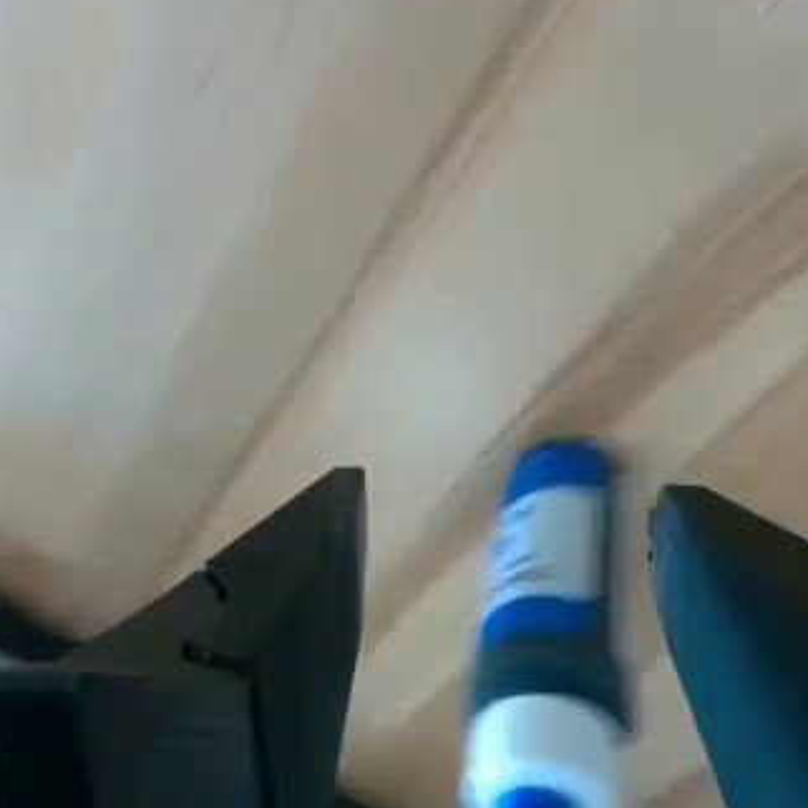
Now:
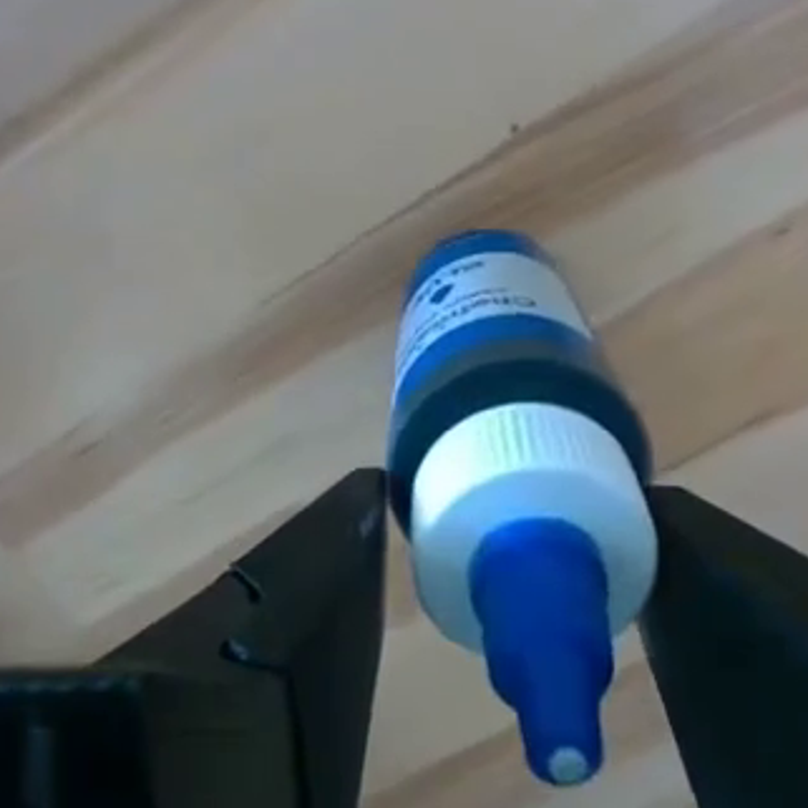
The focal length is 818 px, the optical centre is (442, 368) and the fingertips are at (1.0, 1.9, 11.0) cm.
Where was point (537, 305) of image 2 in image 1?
[554, 575]
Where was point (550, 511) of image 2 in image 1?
[545, 783]
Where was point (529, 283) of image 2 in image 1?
[559, 538]
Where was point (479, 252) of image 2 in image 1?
[537, 489]
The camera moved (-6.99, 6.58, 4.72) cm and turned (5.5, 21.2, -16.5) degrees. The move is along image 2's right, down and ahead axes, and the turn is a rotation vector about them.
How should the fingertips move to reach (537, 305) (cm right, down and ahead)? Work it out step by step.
In image 1: (554, 575)
Lens distortion: small
With the camera's turn undone = (554, 575) rotated by (-5.5, -21.2, 16.5) degrees = (169, 649)
Parallax in x = 169 - 537 = -368 px
Pixels from centre = 169 - 442 = -273 px
Depth = (focal length · move right - pixels from centre · move ahead) / parallax = (818 · (-6.99) - (-273) · 4.72) / (-368) = (-5717.82 - (-1288.56)) / (-368) = -4429.26 / (-368) = 12.0 cm
Right of the camera = (x - centre x) · depth / focal length = (537 - 442) · 12.0 / 818 = 1.4 cm
Down from the camera = (y - centre y) · depth / focal length = (305 - 368) · 12.0 / 818 = -0.9 cm
From the fingertips = (right, down, depth) - fingertips = (1.4, -0.9, 12.0) - (1.0, 1.9, 11.0) = (0.4, -2.8, 1.0) cm
Between the fingers? no
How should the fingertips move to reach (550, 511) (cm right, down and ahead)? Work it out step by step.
In image 1: (545, 783)
Lens distortion: small
With the camera's turn undone = (545, 783) rotated by (-5.5, -21.2, 16.5) degrees = (88, 880)
Parallax in x = 88 - 550 = -462 px
Pixels from centre = 88 - 442 = -354 px
Depth = (focal length · move right - pixels from centre · move ahead) / parallax = (818 · (-6.99) - (-354) · 4.72) / (-462) = (-5717.82 - (-1670.88)) / (-462) = -4046.94 / (-462) = 8.8 cm
Right of the camera = (x - centre x) · depth / focal length = (550 - 442) · 8.8 / 818 = 1.2 cm
Down from the camera = (y - centre y) · depth / focal length = (511 - 368) · 8.8 / 818 = 1.5 cm
From the fingertips = (right, down, depth) - fingertips = (1.2, 1.5, 8.8) - (1.0, 1.9, 11.0) = (0.2, -0.4, -2.2) cm
Between the fingers? maybe
